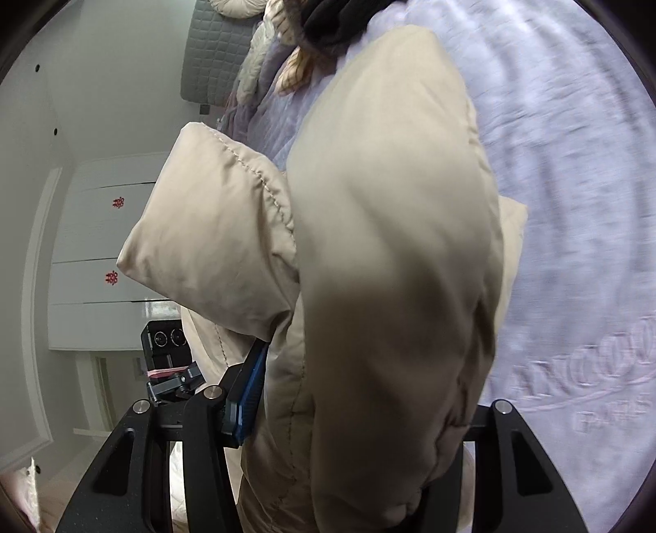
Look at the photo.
Work out how far the spot at pixel (514, 386) is from the camera's viewpoint. Roughly is fine. Don't use digits.
thirteen centimetres
What's the depth of the spot at pixel (129, 293) in this frame? Roughly is fine. Don't use digits.
one hundred ninety-six centimetres
For this image, determine the depth of the spot at pixel (108, 321). Roughly is fine. Don't use digits.
one hundred eighty-one centimetres
